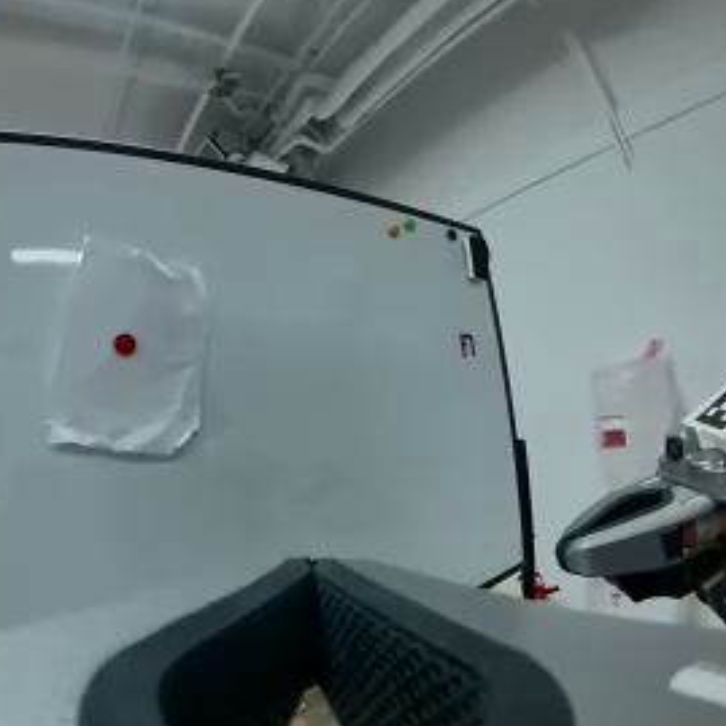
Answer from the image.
Could a parallel gripper set to 10 cm close around the paper at pixel (133, 333)? Answer yes or no. -> no
